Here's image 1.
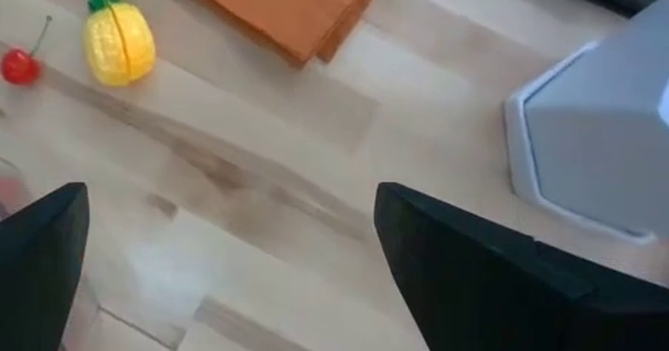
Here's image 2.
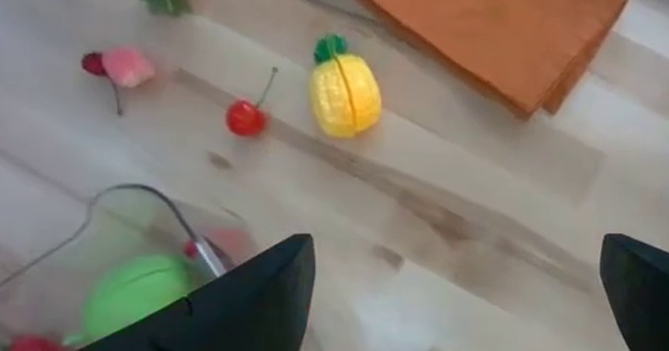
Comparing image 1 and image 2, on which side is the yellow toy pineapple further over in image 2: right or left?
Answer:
Right
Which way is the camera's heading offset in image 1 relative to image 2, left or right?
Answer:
Right
